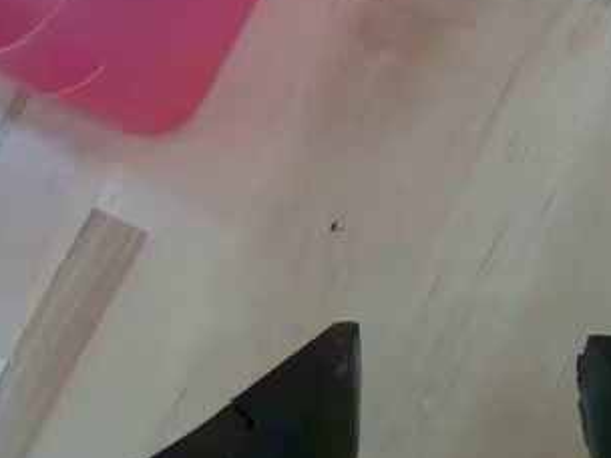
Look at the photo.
A string stretched from the surface at (284, 25) to the surface at (35, 322) would measure 0.120 metres.
The surface at (55, 310) sits 0.213 metres from the camera.
The segment joining the surface at (83, 117) and the surface at (55, 310) has a length of 0.063 metres.
The camera depth at the surface at (35, 322) is 0.215 metres.
The Euclidean distance from the surface at (390, 282) to the surface at (509, 167) measures 0.046 metres.
Checking the surface at (390, 282) against the surface at (83, 117), the one with less depth is the surface at (390, 282).
The surface at (509, 167) lies at roughly 0.176 metres from the camera.
The estimated depth of the surface at (284, 25) from the camera is 0.212 metres.
